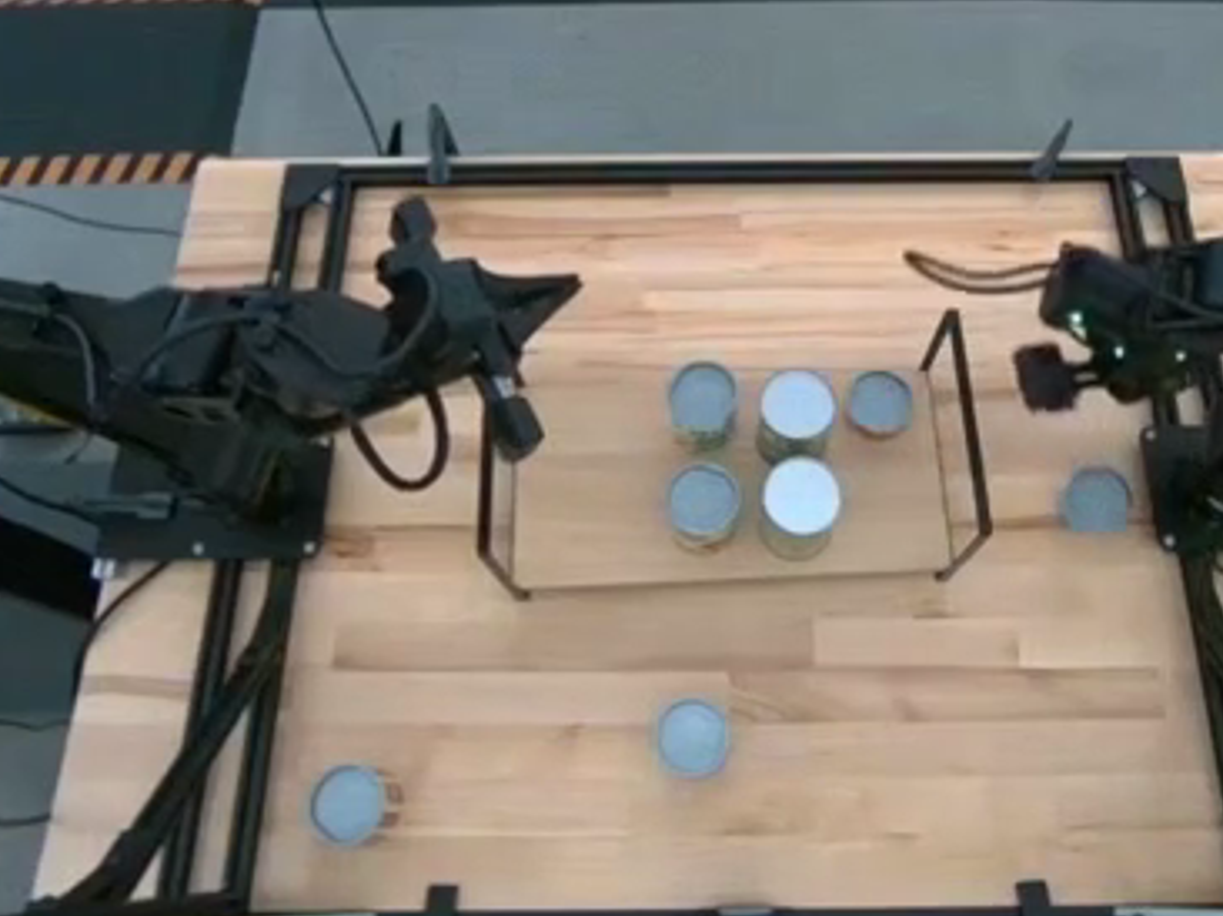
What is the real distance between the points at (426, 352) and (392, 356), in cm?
3.0
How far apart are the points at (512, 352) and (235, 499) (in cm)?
37.3
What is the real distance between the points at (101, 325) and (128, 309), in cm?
1.9
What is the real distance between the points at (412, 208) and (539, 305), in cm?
10.2
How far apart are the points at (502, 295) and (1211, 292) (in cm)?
48.5
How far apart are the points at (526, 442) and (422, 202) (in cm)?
17.1
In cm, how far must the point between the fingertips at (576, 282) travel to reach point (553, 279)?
1.9
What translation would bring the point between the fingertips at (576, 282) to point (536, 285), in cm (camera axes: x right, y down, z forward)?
-2.4, 0.3, -2.1
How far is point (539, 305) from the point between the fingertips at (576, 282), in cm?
3.7
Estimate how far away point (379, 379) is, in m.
0.65
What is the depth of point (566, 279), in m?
0.73
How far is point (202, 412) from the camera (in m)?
0.62
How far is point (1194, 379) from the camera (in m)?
0.91
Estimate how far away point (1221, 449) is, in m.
0.91
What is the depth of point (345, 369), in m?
0.57
